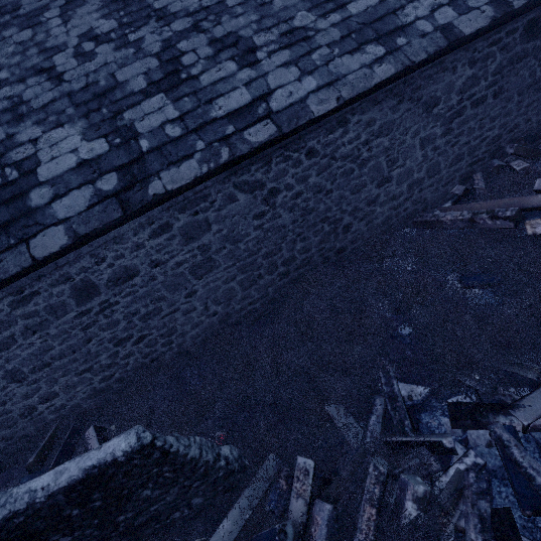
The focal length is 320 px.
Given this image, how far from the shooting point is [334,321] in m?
4.95

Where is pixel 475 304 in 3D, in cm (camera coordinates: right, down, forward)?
(261, 43, 407)

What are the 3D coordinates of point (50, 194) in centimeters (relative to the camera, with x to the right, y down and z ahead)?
(-288, -100, 427)

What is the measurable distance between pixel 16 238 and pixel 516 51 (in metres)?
8.19

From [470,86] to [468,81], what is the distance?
0.10 metres

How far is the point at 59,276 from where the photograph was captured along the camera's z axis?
175 inches

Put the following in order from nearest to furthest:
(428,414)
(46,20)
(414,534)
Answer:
(414,534), (428,414), (46,20)

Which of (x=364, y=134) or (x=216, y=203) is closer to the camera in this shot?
(x=216, y=203)

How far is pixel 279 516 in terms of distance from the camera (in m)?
3.20

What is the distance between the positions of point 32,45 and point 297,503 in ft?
23.0

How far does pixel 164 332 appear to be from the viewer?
5422 mm

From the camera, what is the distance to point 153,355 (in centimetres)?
555

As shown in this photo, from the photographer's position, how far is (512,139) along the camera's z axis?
20.1 ft

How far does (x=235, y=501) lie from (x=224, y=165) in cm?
398

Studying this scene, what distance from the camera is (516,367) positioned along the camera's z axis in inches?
138

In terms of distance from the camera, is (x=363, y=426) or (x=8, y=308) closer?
(x=363, y=426)

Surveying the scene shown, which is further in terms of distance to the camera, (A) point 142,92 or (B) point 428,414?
(A) point 142,92

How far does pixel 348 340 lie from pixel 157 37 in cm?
532

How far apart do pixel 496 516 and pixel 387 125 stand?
16.3ft

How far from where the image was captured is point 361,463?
3338 mm

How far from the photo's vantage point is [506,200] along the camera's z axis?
5067 mm

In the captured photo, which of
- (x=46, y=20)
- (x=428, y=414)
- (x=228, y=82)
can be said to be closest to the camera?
(x=428, y=414)

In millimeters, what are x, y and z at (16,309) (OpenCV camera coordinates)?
(-3420, 521, 4447)
